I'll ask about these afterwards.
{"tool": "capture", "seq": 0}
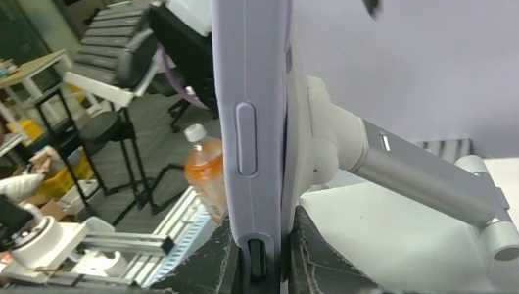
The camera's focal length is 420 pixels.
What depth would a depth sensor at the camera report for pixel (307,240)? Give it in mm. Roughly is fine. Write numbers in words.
One hundred five millimetres.

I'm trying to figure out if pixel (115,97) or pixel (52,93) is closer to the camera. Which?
Pixel (115,97).

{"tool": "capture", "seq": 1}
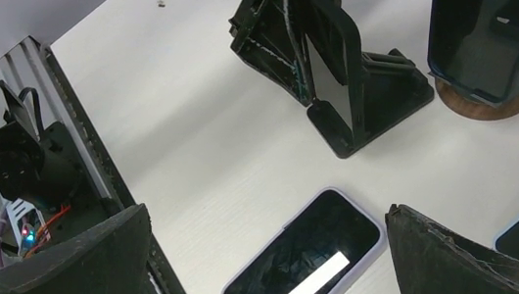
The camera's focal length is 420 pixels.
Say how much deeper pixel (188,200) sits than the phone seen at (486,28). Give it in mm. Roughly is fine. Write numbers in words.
One hundred fifty millimetres.

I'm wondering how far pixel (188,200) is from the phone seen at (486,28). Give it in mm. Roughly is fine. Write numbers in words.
Three hundred sixteen millimetres.

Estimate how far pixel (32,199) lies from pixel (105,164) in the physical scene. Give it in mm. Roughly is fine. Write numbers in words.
Eighty-seven millimetres.

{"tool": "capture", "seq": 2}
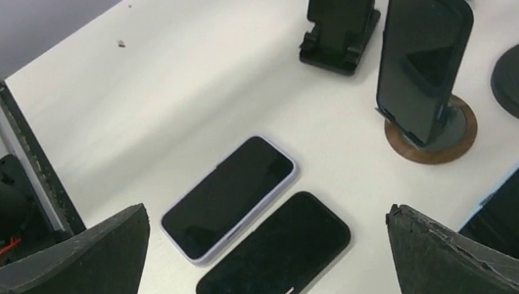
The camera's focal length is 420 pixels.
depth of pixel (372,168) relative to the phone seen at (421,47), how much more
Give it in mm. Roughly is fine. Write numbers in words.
One hundred eight millimetres.

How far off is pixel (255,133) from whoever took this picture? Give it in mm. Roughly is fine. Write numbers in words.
Four hundred ninety-five millimetres.

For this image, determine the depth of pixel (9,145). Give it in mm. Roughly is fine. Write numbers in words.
Five hundred eighty millimetres.

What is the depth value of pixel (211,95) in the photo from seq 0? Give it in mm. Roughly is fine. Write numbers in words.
Four hundred forty-three millimetres.

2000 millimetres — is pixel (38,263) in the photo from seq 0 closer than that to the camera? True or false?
True.

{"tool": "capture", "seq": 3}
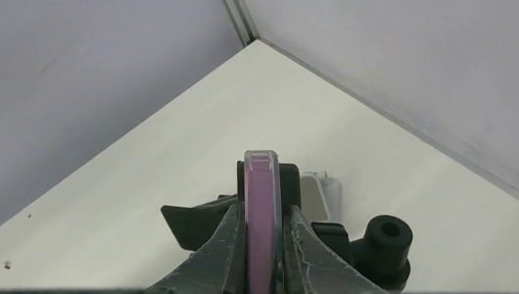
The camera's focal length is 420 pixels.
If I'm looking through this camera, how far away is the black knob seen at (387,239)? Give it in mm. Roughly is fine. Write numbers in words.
One hundred ninety-four millimetres.

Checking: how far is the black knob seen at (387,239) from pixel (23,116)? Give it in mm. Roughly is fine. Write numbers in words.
Six hundred fifty-one millimetres.

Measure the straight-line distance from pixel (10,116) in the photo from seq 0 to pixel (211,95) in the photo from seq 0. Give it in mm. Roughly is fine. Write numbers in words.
Three thousand five hundred eleven millimetres.

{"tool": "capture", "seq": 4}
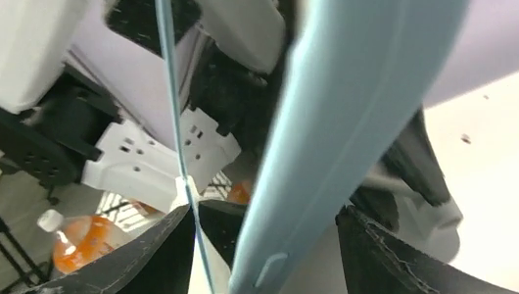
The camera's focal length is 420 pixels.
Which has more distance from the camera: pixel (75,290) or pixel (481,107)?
Pixel (481,107).

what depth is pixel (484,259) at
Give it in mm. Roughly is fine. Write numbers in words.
Four hundred fifty-three millimetres.

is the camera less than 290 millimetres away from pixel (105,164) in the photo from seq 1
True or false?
False.

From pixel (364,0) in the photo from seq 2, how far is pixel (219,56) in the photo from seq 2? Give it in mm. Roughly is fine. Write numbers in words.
Two hundred fourteen millimetres.

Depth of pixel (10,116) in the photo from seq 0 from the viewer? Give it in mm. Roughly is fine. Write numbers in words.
Three thousand three hundred eighty-eight millimetres.

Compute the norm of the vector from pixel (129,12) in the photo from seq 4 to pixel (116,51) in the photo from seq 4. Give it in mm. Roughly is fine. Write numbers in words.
Five hundred eighty-two millimetres.

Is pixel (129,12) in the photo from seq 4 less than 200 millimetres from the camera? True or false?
True.

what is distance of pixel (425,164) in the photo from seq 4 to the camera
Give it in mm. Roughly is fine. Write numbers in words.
One hundred thirty-eight millimetres.

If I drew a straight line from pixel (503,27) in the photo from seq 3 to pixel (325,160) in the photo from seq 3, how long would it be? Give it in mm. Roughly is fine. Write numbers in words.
Two hundred sixty millimetres.

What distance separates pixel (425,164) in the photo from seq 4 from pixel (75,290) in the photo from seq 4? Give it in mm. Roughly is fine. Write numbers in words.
One hundred ten millimetres.

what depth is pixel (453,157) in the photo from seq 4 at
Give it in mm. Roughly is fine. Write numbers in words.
Five hundred sixty-nine millimetres.

